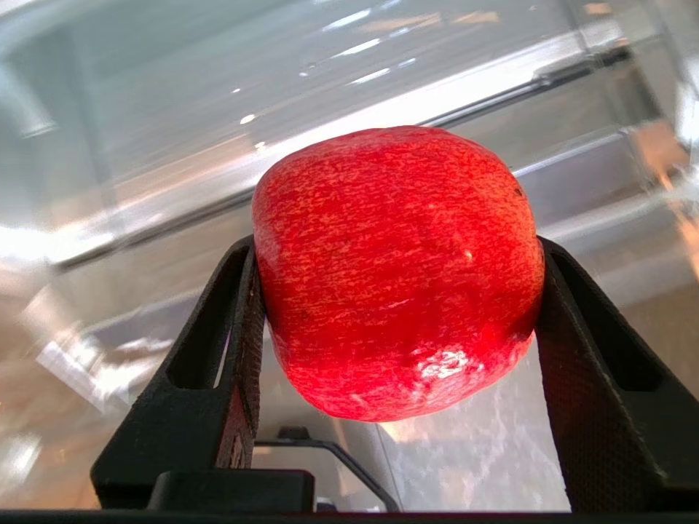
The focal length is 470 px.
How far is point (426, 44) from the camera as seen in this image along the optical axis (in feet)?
1.115

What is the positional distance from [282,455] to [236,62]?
71.5cm

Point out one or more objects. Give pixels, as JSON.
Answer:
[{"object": "apple", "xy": [396, 269]}]

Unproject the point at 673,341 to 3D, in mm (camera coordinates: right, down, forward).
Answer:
(730, 180, 1037)

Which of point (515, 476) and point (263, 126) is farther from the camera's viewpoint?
point (515, 476)

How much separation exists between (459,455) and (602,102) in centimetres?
90.9

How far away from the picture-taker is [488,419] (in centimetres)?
107.5

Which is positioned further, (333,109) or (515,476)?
(515,476)

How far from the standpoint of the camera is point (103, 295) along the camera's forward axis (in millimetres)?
411

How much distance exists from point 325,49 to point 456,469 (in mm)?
997

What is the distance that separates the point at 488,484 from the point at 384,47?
101.0 cm

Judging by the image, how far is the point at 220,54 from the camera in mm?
348

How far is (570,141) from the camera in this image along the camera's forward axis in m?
0.371

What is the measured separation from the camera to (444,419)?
1.074 metres

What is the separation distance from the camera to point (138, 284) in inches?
16.09

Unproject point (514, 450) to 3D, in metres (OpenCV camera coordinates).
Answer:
(0.374, 0.429, 1.055)

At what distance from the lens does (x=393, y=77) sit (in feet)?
1.136
